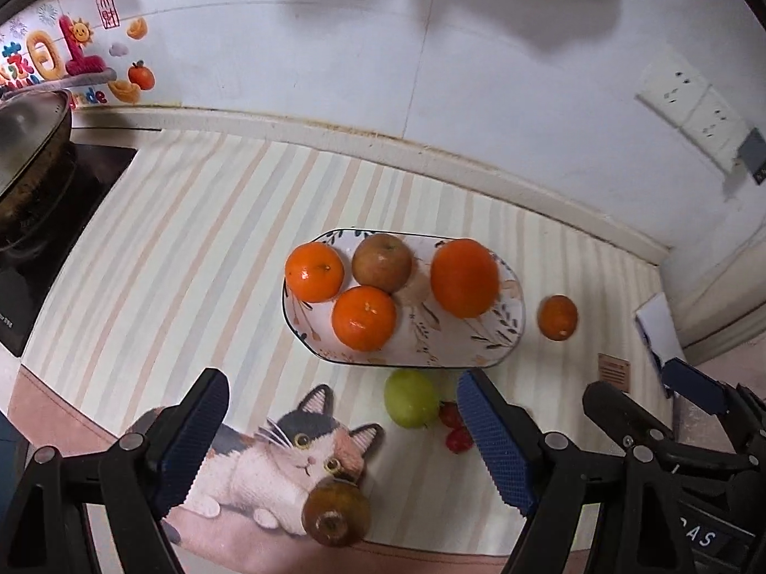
width of the brownish apple at pixel <382, 263> in scene = 6 cm
more distant of the brown fruit at pixel <338, 514> / the floral oval plate at pixel <499, 346> = the floral oval plate
camera depth of the big orange at pixel <464, 278> = 32 cm
Euclidean distance the floral oval plate at pixel <499, 346> to the brown fruit at pixel <338, 514> = 24 cm
